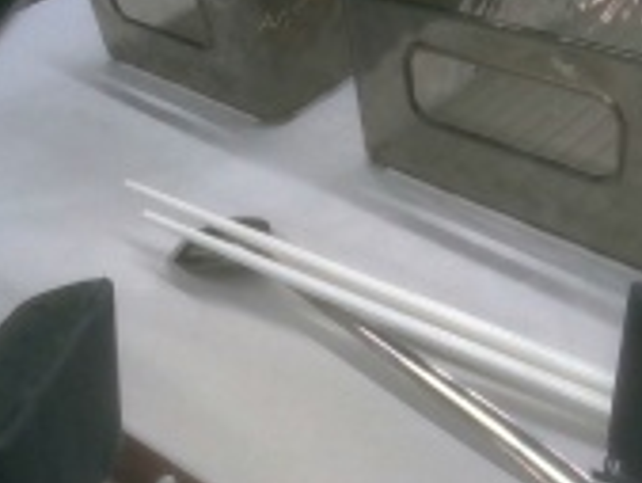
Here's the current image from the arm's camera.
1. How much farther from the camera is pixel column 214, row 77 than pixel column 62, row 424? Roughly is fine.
Subtracting the depth of pixel column 62, row 424 from that of pixel column 214, row 77 gives 32 centimetres.
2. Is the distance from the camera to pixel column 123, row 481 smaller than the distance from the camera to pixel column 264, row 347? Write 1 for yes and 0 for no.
1
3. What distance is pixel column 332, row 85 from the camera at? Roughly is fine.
From the lens, pixel column 332, row 85 is about 40 centimetres away.
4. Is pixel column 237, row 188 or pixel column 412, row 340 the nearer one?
Out of pixel column 237, row 188 and pixel column 412, row 340, closest to the camera is pixel column 412, row 340.
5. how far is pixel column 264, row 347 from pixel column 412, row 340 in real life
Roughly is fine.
Pixel column 264, row 347 lies at a distance from pixel column 412, row 340 of about 5 centimetres.
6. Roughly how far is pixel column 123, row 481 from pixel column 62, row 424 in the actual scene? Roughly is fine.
distance from pixel column 123, row 481 to pixel column 62, row 424 is roughly 16 centimetres
